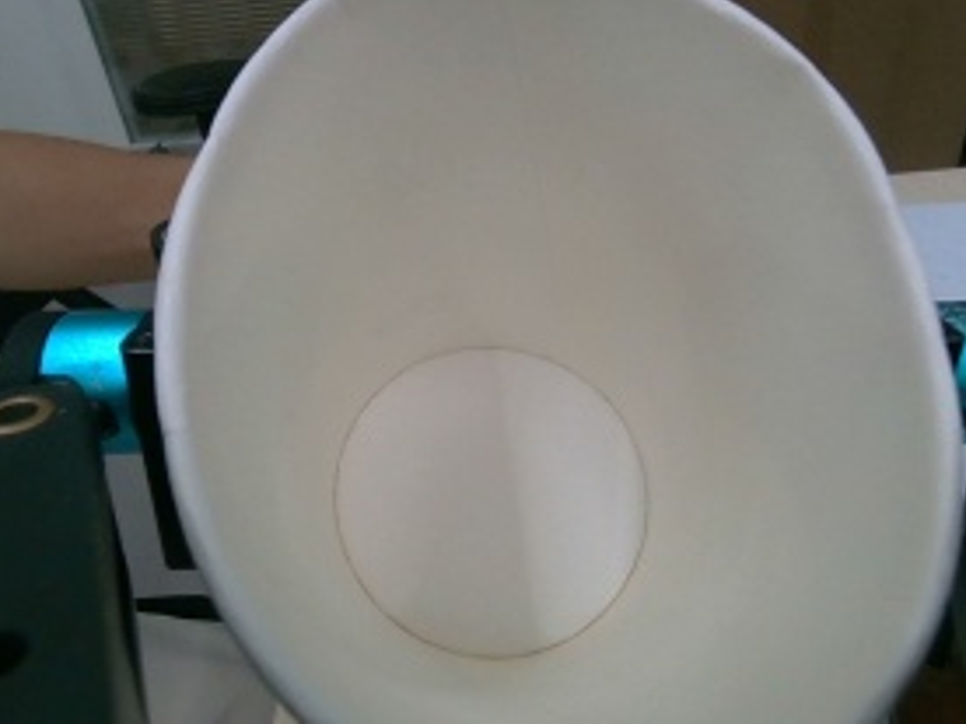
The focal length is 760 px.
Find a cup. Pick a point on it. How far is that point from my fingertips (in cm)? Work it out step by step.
Where the fingertips would meet: pixel (507, 347), depth: about 11.2 cm
Cup: pixel (544, 372), depth: about 14.5 cm
Forward = object depth - fingertip depth = 14.5 - 11.2 = 3.3 cm
Right of the fingertips: about 1.0 cm
Down from the fingertips: about 0.7 cm
Straight-line distance = sqrt(forward^2 + right^2 + down^2) = sqrt(3.3^2 + 1.0^2 + 0.7^2) = 3.5 cm
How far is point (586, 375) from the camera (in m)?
0.142
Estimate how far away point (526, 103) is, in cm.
10.0
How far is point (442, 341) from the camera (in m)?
0.144
